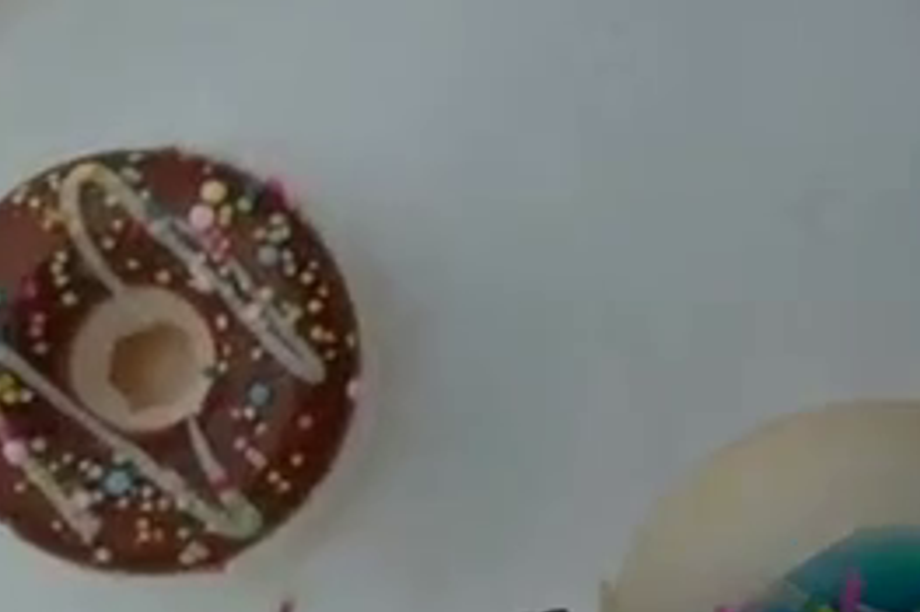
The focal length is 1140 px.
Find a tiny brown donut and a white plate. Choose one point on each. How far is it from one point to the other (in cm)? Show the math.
Tiny brown donut: at (141, 337), depth ≈ 12.4 cm
White plate: at (701, 75), depth ≈ 14.1 cm
Gap in the image plane ≈ 7.2 cm
Depth gap = 14.1 - 12.4 = 1.7 cm
Total distance = sqrt(gap in the image plane^2 + depth gap^2) = sqrt(7.2^2 + 1.7^2) = 7.4 cm
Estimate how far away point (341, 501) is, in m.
0.140
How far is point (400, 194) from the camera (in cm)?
13.8
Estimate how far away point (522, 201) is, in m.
0.141
